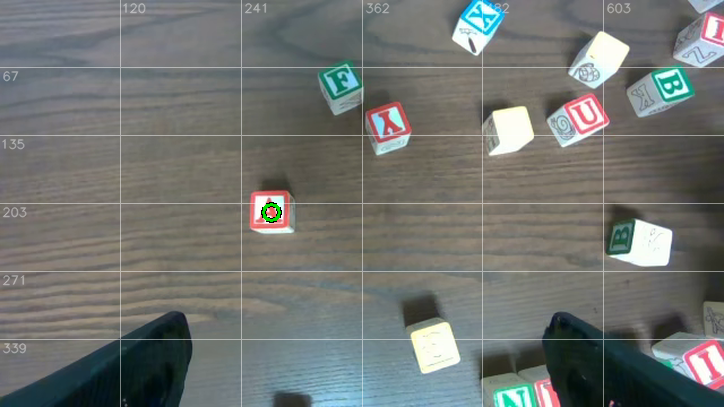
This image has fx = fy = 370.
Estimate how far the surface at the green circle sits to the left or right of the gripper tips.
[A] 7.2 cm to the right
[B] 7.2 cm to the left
B
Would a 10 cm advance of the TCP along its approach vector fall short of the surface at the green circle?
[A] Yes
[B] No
A
